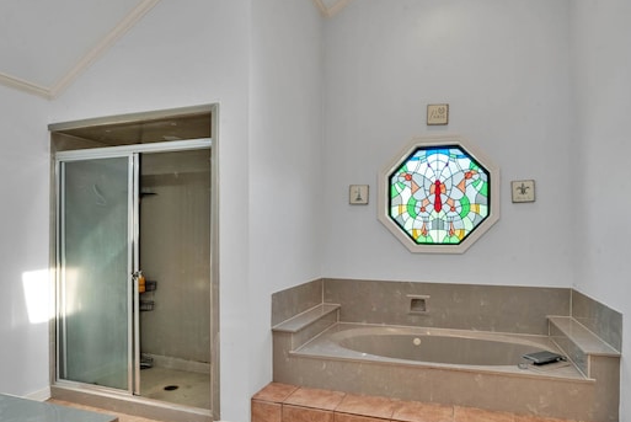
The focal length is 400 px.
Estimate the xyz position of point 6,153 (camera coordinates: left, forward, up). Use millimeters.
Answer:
(2000, 2718, 369)

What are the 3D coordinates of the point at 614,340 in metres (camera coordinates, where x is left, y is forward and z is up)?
(-1.57, 2.02, -0.68)

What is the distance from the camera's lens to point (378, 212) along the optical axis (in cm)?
328

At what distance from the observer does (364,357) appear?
245cm

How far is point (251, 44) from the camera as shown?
2.44m

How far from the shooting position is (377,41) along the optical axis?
11.0 ft

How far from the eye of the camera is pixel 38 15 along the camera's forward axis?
2522 millimetres

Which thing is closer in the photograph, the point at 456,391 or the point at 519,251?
the point at 456,391

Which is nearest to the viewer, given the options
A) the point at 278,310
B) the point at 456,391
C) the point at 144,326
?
the point at 456,391

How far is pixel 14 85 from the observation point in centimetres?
275

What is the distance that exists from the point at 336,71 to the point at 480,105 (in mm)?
1215

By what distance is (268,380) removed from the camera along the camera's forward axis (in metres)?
2.56

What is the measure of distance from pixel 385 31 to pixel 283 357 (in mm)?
2657

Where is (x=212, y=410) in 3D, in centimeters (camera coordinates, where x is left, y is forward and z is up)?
(63, 242, -122)

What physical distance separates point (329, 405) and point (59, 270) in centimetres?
219

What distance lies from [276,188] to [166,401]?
5.42ft

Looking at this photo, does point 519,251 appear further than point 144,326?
No

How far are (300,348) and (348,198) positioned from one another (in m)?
1.32

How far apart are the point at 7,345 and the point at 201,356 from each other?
1.43 metres

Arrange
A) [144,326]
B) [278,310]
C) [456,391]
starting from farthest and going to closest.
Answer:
[144,326] > [278,310] > [456,391]

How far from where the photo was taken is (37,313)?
9.39 ft

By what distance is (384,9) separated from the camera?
11.0ft

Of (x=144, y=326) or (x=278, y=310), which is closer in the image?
(x=278, y=310)
